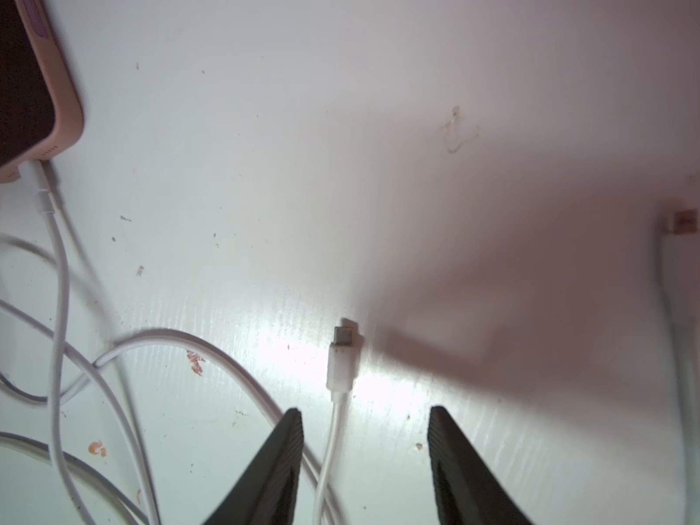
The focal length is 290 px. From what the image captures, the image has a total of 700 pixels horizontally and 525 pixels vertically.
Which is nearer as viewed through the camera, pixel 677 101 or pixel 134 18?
pixel 677 101

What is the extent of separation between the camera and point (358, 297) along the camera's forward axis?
125 mm

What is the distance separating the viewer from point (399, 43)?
0.108 m

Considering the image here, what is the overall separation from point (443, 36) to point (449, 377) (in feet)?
0.398

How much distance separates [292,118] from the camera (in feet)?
0.399

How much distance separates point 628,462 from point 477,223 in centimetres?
10.0

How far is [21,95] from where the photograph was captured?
14.4cm

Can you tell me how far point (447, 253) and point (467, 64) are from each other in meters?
0.064

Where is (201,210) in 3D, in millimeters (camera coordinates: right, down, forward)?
(-68, -23, 138)

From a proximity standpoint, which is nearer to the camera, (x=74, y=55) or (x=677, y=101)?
(x=677, y=101)

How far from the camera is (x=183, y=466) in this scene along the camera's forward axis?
6.38 inches

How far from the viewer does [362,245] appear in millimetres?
121

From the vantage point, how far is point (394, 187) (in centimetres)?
11.5

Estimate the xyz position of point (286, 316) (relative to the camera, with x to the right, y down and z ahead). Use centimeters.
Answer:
(-2.8, 2.3, 13.4)

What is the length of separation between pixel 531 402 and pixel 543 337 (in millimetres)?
25

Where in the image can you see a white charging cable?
(40, 181)

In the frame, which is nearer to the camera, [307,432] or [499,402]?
[499,402]

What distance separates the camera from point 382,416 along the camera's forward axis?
0.129 metres

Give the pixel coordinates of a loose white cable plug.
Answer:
[342, 355]
